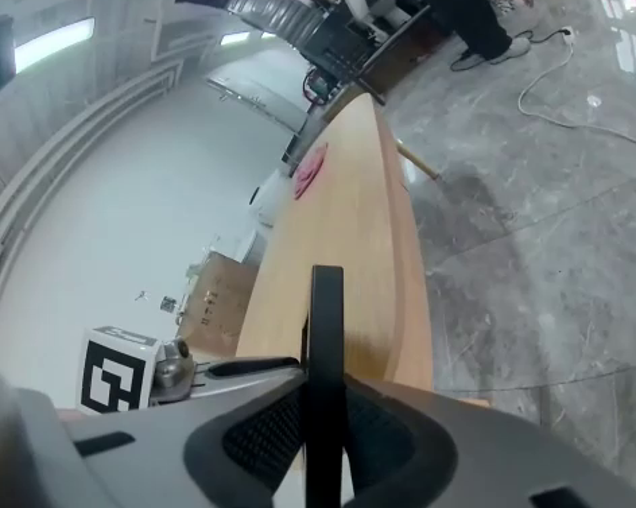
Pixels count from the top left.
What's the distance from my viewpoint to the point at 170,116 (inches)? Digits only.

84

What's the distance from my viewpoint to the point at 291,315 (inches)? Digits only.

12

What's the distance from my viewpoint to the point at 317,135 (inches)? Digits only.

94

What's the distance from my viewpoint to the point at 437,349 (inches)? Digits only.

19

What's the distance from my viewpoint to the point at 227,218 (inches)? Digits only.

82

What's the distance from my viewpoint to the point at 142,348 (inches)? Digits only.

4

